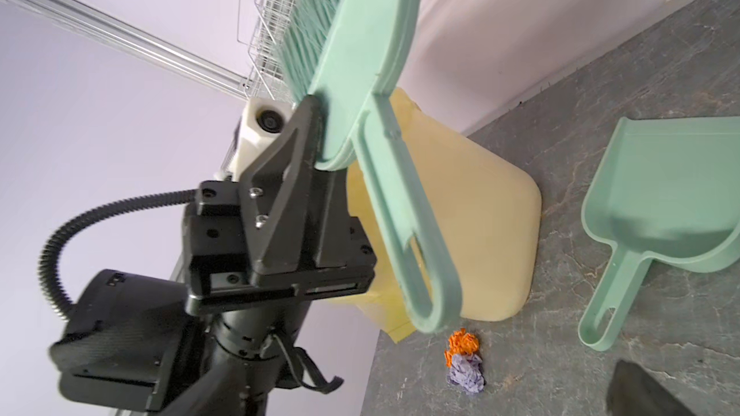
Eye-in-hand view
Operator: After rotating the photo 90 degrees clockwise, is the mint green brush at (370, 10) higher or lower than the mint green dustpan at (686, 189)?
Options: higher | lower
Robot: higher
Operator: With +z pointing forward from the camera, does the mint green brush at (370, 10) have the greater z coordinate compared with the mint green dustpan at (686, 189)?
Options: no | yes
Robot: no
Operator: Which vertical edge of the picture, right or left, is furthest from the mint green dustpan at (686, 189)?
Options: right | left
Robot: left
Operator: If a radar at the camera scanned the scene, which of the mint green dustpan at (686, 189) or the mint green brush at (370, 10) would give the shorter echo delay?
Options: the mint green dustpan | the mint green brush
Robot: the mint green brush
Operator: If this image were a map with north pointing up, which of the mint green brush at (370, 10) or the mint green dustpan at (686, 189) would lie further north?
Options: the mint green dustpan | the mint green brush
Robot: the mint green brush
